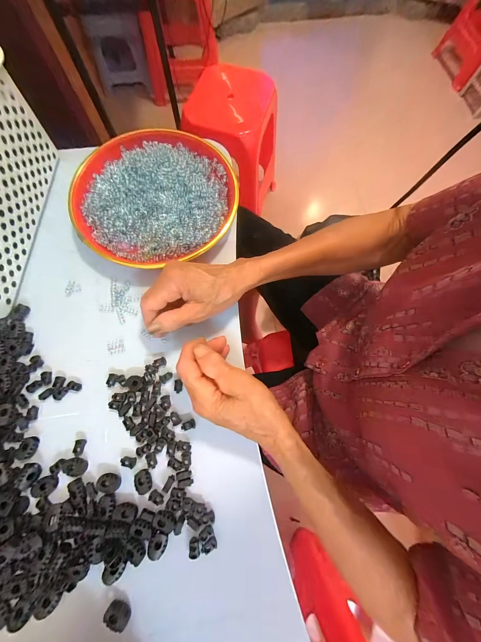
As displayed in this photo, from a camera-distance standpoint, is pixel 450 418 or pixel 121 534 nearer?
pixel 450 418

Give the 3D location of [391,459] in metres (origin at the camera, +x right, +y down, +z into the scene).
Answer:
(0.138, 0.127, 0.214)

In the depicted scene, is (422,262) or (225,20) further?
(225,20)

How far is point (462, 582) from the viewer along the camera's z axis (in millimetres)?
170

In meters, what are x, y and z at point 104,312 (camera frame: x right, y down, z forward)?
(-0.173, -0.011, 0.297)

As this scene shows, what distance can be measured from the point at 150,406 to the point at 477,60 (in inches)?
98.61

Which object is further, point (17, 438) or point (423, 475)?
point (17, 438)

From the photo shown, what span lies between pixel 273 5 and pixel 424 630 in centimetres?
277.5

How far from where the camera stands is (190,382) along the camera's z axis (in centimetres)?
21.9

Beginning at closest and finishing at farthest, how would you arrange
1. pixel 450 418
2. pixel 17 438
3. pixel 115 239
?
pixel 450 418
pixel 17 438
pixel 115 239

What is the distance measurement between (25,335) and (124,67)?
2180 millimetres

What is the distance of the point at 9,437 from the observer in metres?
0.25

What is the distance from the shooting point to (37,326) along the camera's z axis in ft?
0.96

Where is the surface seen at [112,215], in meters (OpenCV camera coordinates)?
(-0.170, -0.139, 0.311)

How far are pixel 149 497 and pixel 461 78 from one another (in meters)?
2.60

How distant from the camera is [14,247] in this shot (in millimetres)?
289

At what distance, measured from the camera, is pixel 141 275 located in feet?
1.03

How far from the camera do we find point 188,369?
0.23 m

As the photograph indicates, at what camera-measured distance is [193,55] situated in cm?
172.6

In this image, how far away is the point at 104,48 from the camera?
1470mm

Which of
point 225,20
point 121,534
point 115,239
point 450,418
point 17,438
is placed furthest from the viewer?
point 225,20

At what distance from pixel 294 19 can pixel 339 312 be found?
250.5 centimetres

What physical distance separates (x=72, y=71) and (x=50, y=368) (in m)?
1.54
